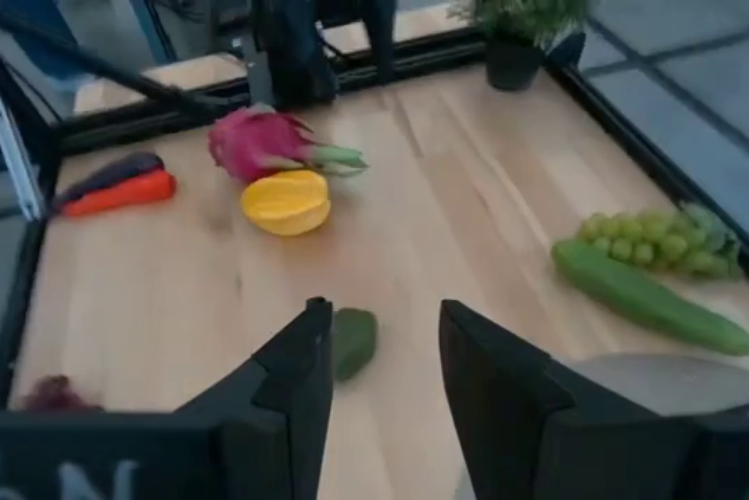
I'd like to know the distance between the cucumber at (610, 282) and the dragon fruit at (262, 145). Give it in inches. They're about 14.8 inches apart.
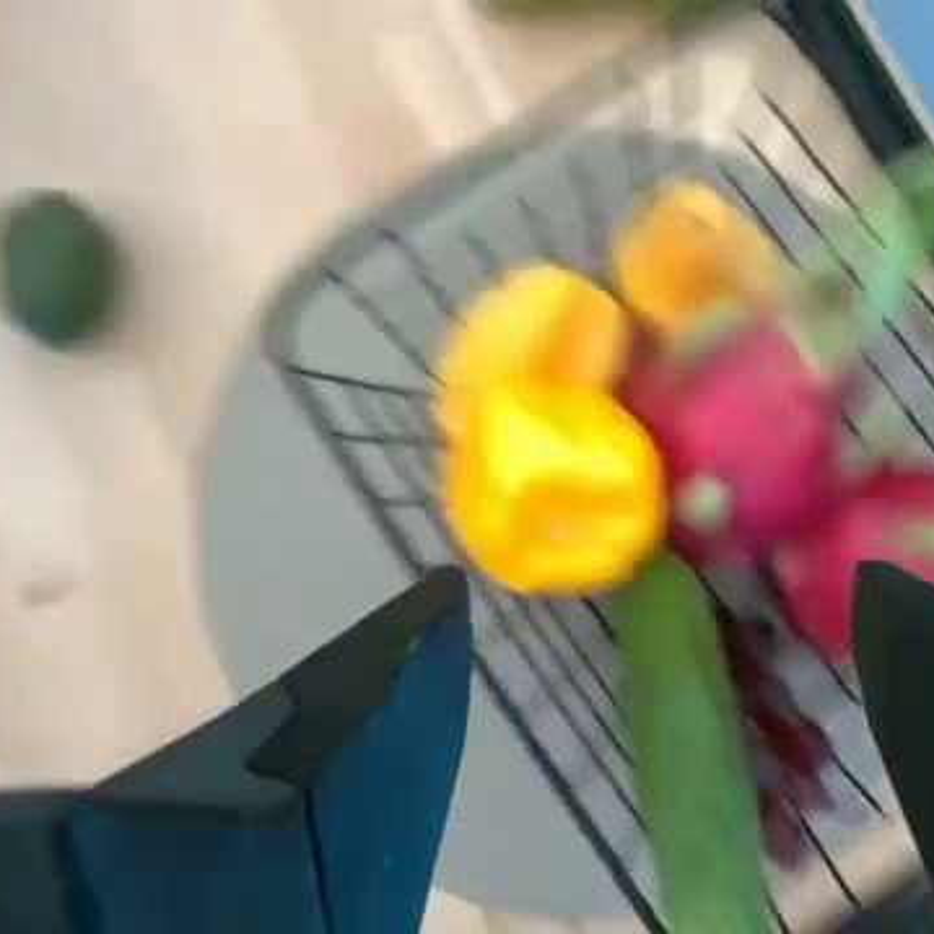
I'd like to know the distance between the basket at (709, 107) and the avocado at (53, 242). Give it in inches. They're about 12.7 inches apart.
